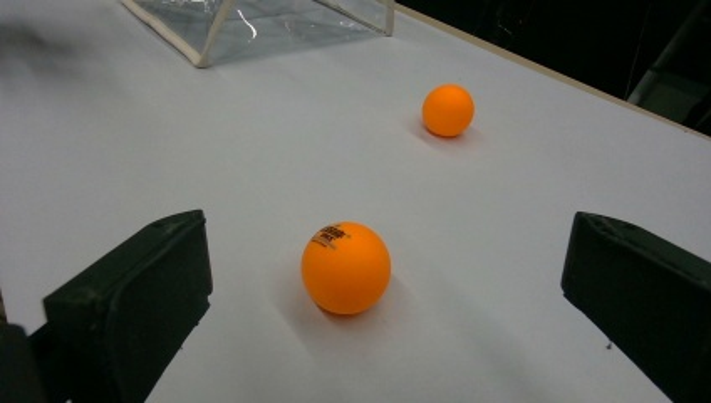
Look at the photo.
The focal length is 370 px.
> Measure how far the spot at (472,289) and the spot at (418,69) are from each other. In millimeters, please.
about 273 mm
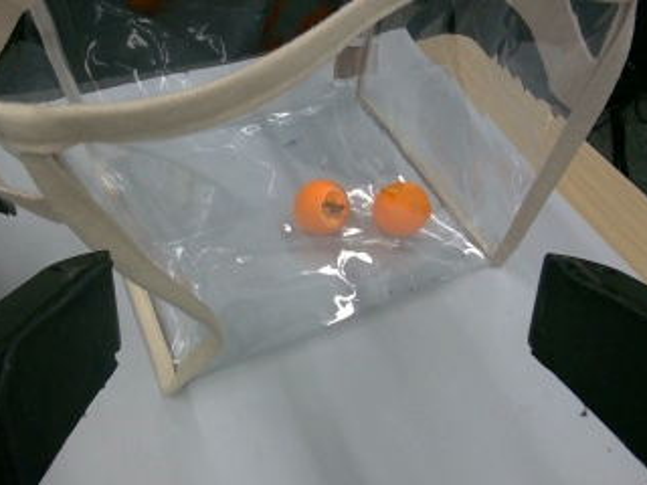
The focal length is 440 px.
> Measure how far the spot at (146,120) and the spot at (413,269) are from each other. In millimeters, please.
about 250 mm
